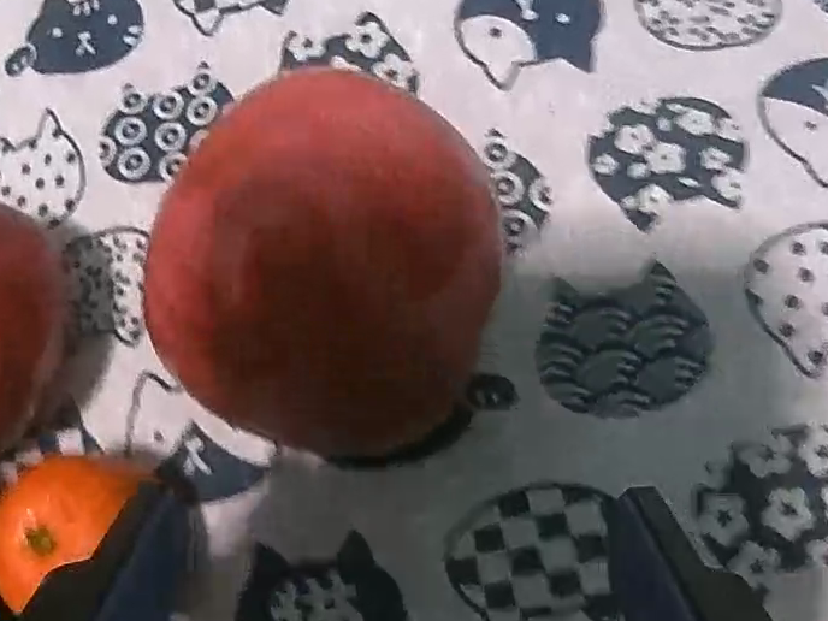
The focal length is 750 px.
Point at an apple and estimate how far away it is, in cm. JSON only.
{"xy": [324, 267], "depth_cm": 11.1}
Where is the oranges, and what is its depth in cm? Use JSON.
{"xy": [53, 526], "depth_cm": 13.3}
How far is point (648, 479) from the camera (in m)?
0.150
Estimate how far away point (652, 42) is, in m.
0.177
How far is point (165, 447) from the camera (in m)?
0.175
